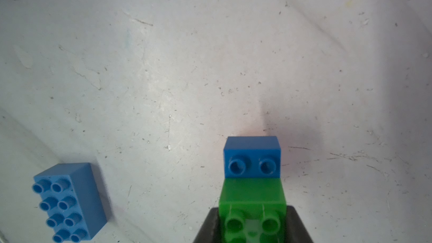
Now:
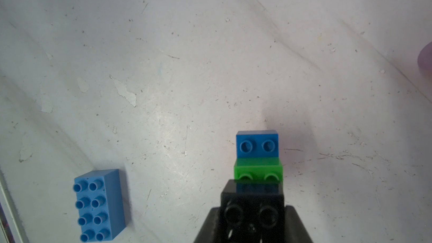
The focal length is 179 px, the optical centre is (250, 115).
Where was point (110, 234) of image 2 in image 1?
[88, 234]
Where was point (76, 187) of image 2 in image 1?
[36, 188]
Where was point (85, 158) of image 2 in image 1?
[47, 149]
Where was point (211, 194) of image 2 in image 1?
[202, 192]
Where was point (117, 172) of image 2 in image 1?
[88, 166]
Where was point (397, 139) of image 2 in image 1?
[424, 140]
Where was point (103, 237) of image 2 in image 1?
[79, 238]
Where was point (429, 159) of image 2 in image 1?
out of view
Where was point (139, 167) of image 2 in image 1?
[115, 162]
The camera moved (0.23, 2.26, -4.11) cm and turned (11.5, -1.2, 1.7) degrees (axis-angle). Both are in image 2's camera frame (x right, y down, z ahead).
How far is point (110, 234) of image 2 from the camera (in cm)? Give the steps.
Same point in image 1: (88, 234)
Lens distortion: small, but non-square pixels can throw off triangulation
Estimated depth ≈ 18.3 cm
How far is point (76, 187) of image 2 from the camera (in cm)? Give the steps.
Same point in image 1: (36, 188)
Lens distortion: small, but non-square pixels can throw off triangulation
Estimated depth ≈ 17.8 cm
